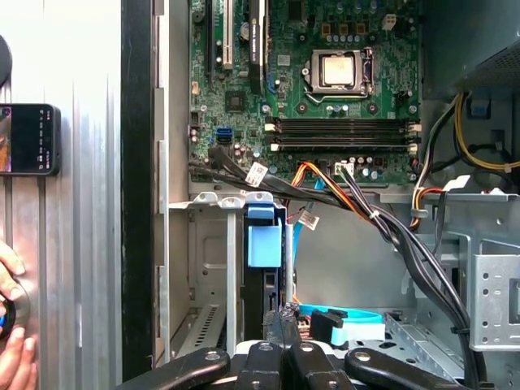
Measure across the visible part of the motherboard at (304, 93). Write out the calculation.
Physical span ≈ 24.2 cm
Opposite edges: (191, 93), (418, 93)
Span in the image = 418 - 191 = 227 px
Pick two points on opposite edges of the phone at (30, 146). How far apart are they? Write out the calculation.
Physical span ≈ 7.8 cm
Opposite edges: (30, 104), (30, 175)
Span in the image = 175 - 104 = 71 px
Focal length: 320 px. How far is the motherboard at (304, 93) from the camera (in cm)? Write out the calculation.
Depth = focal length × physical span / span in the image = 320 × 24.2 / 227 = 34.1 cm
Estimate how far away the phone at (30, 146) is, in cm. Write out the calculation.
Depth = focal length × physical span / span in the image = 320 × 7.8 / 71 = 35.2 cm
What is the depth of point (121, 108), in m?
0.186
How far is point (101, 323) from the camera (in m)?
0.366
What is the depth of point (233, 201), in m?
0.204
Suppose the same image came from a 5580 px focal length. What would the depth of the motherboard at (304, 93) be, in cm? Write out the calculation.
Depth = focal length × physical span / span in the image = 5580 × 24.2 / 227 = 594.9 cm
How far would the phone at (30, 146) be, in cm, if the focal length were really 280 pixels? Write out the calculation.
Depth = focal length × physical span / span in the image = 280 × 7.8 / 71 = 30.8 cm
